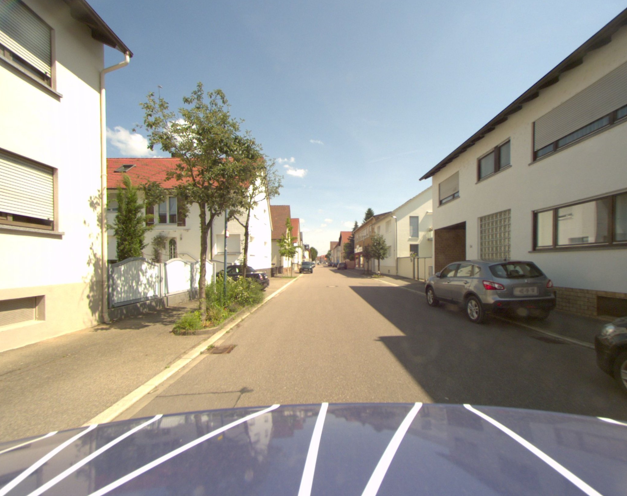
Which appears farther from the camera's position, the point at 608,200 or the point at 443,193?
the point at 443,193

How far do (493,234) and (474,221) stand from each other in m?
1.31

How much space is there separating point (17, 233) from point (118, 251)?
13.3ft

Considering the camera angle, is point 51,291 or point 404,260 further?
point 404,260

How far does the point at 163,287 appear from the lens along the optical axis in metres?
9.29

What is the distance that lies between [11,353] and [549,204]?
498 inches

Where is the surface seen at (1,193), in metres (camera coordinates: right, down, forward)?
(-5.14, -0.87, 4.90)

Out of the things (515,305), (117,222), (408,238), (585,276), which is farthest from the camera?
(408,238)

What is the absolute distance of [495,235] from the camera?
33.9 feet

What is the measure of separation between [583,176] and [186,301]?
501 inches

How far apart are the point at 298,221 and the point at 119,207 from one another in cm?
4424

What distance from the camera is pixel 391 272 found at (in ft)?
95.7

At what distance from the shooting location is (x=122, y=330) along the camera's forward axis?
22.0 ft

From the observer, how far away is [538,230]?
829 centimetres

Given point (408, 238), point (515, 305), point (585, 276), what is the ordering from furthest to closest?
point (408, 238) > point (585, 276) > point (515, 305)

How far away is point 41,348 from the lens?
5243 mm

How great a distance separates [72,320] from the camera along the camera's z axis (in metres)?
5.93

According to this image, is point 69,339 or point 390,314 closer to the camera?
point 69,339

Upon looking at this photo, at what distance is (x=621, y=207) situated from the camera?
631 cm

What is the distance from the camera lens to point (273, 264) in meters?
31.1

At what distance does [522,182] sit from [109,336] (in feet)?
40.8

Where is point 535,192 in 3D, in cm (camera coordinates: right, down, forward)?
(689, -170, 836)

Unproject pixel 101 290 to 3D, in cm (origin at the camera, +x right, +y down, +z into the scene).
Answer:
(-491, 100, 665)
